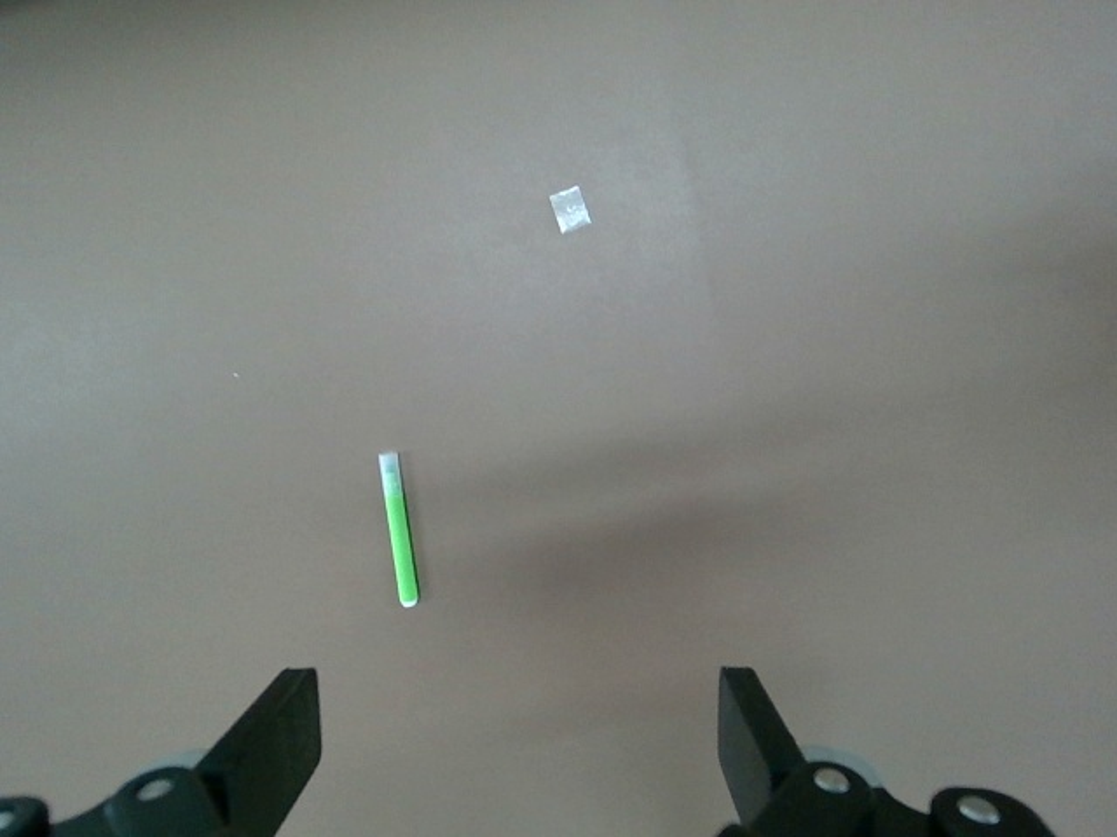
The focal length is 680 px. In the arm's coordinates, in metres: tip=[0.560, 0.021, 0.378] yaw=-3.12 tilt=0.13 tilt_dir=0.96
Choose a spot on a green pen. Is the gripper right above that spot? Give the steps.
Green pen: at (398, 529)
Going straight down, the gripper lands at: (588, 412)
Error right in the image ≈ -0.156 m
Error up in the image ≈ -0.095 m
Image right, in the arm's axes = (cos(yaw), sin(yaw)) = (cos(-3.12), sin(-3.12)) = (-1.000, -0.022)
Image up, in the arm's axes = (-sin(yaw), cos(yaw)) = (0.022, -1.000)
Move = error right × image right + error up × image up = -0.156 × (-1.000, -0.022) + (-0.095) × (0.022, -1.000) = (0.154, 0.098) m
New position = tip + move = (0.560, 0.021) + (0.154, 0.098) = (0.714, 0.119) m
Distance to move = √(0.154² + 0.098²) = 0.183 m
Lined up (within 0.02 m)? 0.183 ≥ 0.02, so no
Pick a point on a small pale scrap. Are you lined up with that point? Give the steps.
Small pale scrap: at (568, 210)
Going straight down, the gripper lands at: (588, 412)
Error right in the image ≈ -0.014 m
Error up in the image ≈ 0.156 m
Image right, in the arm's axes = (cos(yaw), sin(yaw)) = (cos(-3.12), sin(-3.12)) = (-1.000, -0.022)
Image up, in the arm's axes = (-sin(yaw), cos(yaw)) = (0.022, -1.000)
Move = error right × image right + error up × image up = -0.014 × (-1.000, -0.022) + 0.156 × (0.022, -1.000) = (0.017, -0.156) m
New position = tip + move = (0.560, 0.021) + (0.017, -0.156) = (0.577, -0.135) m
Distance to move = √(0.017² + (-0.156)²) = 0.157 m
Lined up (within 0.02 m)? 0.157 ≥ 0.02, so no
